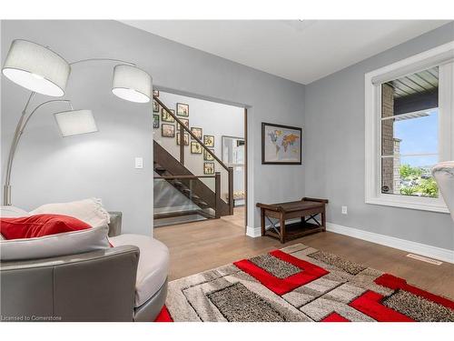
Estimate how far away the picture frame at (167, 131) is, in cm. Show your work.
Endpoints: (168, 123), (168, 137)
True size ≈ 30.6 cm
Apparent size = 137 - 123 = 14 px
Focal length ≈ 220 px
Depth = focal length · true size / apparent size = 220 · 30.6 / 14 = 480.9 cm
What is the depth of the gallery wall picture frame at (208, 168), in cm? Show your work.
Endpoints: (208, 161), (208, 174)
True size ≈ 29.0 cm
Apparent size = 174 - 161 = 13 px
Depth = focal length · true size / apparent size = 220 · 29.0 / 13 = 490.8 cm
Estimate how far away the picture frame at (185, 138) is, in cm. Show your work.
Endpoints: (175, 138), (189, 138)
True size ≈ 30.8 cm
Apparent size = 189 - 175 = 14 px
Depth = focal length · true size / apparent size = 220 · 30.8 / 14 = 484.0 cm
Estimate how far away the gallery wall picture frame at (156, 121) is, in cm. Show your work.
Endpoints: (156, 114), (156, 128)
True size ≈ 32.3 cm
Apparent size = 128 - 114 = 14 px
Depth = focal length · true size / apparent size = 220 · 32.3 / 14 = 507.6 cm
